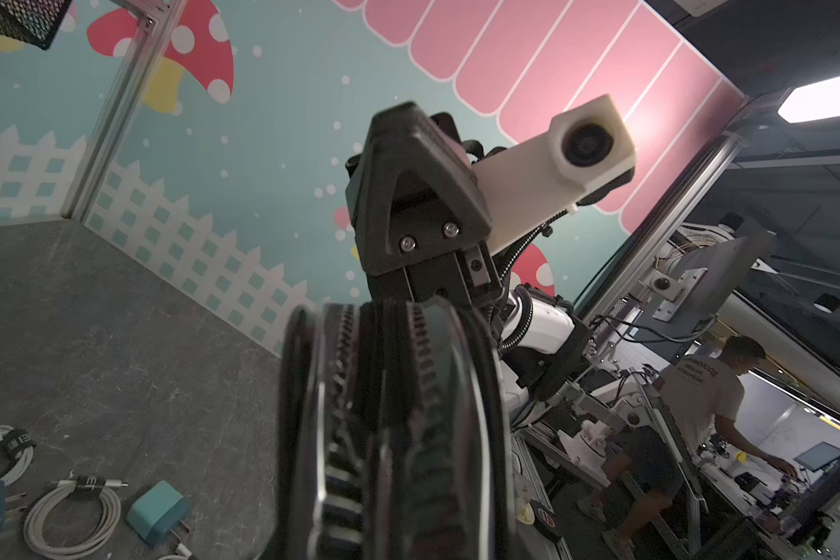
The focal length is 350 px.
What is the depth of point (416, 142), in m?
0.11
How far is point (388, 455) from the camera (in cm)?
6.6
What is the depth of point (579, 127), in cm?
16.2
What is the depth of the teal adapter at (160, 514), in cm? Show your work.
Actual size ≈ 4.9 cm
Edge pixels: (143, 495), (173, 529)
Size in pixels = sqrt((173 - 143)^2 + (529 - 495)^2) = 45 px
Depth = focal length * actual size / size in pixels = 350 * 4.9 / 45 = 38.1 cm
